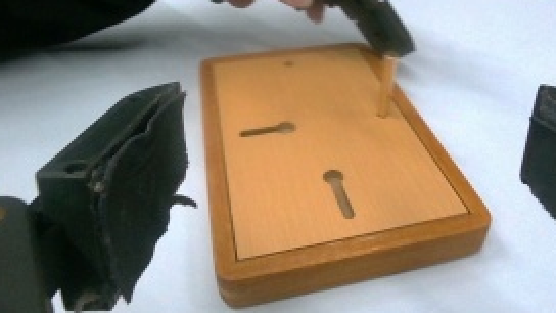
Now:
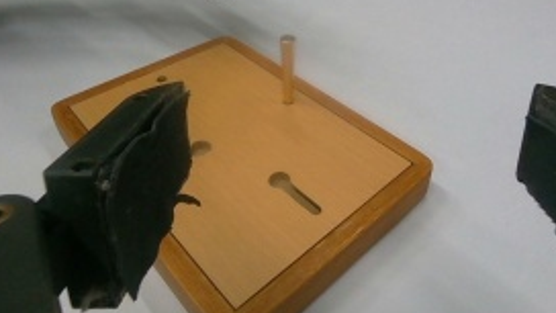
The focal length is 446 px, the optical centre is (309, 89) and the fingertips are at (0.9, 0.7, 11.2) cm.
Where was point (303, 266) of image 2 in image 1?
[308, 254]
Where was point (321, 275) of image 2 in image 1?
[322, 270]
